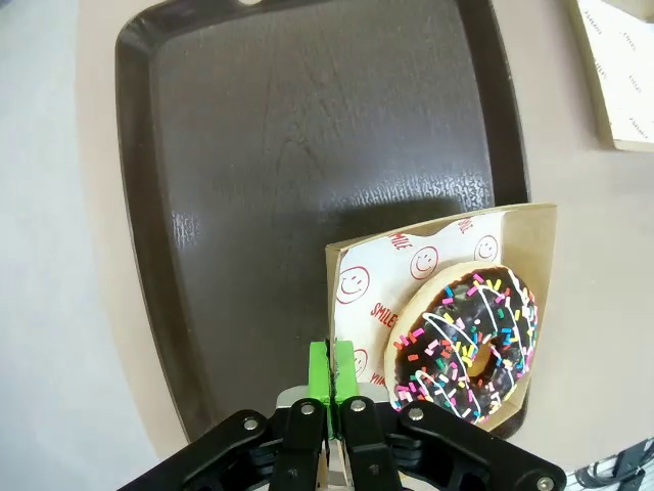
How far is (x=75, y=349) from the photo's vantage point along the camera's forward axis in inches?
12.76

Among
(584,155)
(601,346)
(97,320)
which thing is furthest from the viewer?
(97,320)

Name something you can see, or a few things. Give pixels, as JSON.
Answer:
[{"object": "paper-lined cardboard box", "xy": [380, 274]}, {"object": "dark purple sprinkled donut", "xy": [465, 343]}]

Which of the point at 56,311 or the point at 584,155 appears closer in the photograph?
the point at 584,155

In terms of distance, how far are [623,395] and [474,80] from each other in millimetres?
338

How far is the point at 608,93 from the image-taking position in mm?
228

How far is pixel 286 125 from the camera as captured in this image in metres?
0.25

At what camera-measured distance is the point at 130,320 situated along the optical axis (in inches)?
11.49

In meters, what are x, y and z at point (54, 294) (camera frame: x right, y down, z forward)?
(-0.288, 0.046, 0.316)

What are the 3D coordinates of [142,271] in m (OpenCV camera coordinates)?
(-0.141, 0.016, 0.259)

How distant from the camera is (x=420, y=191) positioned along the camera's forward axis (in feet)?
0.83

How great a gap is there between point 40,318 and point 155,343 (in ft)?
0.62

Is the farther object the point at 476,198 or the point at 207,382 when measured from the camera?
the point at 207,382

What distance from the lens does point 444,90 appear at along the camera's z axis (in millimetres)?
241

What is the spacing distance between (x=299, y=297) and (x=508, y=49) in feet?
0.83

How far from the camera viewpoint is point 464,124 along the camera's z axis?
243 millimetres

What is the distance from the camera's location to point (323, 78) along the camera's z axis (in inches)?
9.69

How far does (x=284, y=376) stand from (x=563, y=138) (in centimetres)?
29.4
